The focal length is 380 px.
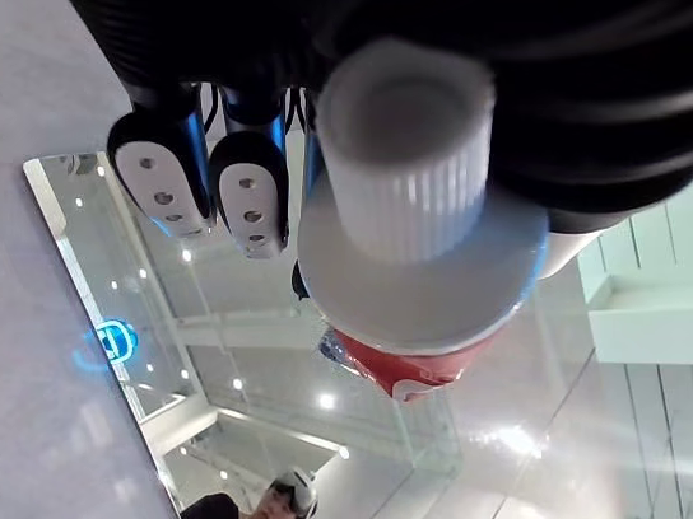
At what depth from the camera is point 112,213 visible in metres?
0.425

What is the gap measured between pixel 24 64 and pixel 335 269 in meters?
0.496

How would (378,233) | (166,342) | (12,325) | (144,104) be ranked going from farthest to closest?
(166,342), (12,325), (144,104), (378,233)

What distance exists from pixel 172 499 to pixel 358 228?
0.504 m

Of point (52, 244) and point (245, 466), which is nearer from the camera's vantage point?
point (52, 244)

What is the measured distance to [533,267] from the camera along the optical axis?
0.225 feet

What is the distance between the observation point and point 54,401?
0.372 metres

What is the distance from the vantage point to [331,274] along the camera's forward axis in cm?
7.4

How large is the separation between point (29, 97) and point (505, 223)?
501 mm

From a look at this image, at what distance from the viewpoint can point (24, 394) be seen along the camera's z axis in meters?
0.357

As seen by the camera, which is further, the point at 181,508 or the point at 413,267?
the point at 181,508

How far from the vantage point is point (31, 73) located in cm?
39.4

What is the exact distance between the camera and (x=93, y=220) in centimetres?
41.2

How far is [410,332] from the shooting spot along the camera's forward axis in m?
0.064

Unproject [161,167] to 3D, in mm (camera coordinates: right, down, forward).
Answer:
(-47, -23, 98)

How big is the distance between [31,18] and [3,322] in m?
0.313

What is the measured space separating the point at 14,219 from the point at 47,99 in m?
0.132

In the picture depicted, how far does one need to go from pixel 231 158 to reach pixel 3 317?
1.305ft

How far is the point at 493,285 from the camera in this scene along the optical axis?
66 mm

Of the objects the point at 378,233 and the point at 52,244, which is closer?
the point at 378,233

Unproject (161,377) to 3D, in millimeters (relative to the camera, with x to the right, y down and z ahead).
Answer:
(-211, 135, 436)

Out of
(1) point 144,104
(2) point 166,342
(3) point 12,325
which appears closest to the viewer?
(1) point 144,104

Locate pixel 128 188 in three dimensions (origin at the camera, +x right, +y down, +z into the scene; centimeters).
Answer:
(-5.9, -1.9, 10.4)
